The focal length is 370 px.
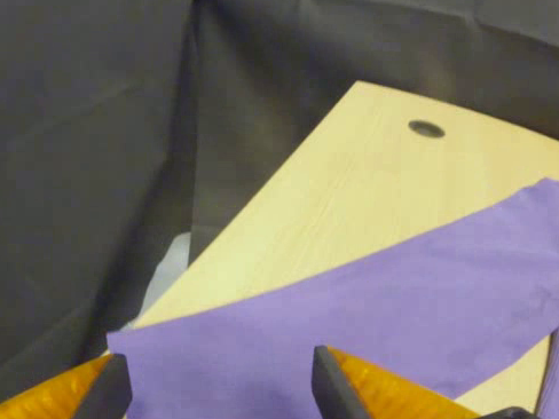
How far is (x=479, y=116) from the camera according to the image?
0.669 metres

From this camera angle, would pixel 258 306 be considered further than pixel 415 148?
No

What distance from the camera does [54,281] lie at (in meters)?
0.729

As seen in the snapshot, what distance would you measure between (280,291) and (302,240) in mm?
75

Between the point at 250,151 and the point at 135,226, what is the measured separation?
432 millimetres

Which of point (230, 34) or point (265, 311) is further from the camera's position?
point (230, 34)

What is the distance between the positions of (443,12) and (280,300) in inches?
28.85

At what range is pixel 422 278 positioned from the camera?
11.73 inches

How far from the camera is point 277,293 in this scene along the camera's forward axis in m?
0.280

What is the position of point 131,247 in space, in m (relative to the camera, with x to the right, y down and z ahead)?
(-0.422, 0.128, 0.982)

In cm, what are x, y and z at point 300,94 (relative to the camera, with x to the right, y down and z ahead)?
(6.4, -34.2, 92.3)

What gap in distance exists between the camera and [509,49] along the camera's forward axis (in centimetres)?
57.4

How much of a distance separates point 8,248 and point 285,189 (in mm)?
592

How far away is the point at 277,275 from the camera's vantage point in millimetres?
305

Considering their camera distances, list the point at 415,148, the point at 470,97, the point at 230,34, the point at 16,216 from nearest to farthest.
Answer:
the point at 415,148, the point at 16,216, the point at 470,97, the point at 230,34

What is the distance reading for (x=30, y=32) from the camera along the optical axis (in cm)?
48.9

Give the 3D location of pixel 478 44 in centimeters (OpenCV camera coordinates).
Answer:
(43.1, -37.8, 60.9)

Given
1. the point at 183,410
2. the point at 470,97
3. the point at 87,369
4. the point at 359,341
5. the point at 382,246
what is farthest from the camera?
the point at 470,97

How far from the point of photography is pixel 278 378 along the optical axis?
21.8cm

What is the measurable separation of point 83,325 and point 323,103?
940mm

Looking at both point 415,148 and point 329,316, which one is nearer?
point 329,316

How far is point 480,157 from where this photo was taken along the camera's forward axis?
50.5 cm

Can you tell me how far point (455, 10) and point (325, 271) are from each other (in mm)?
689
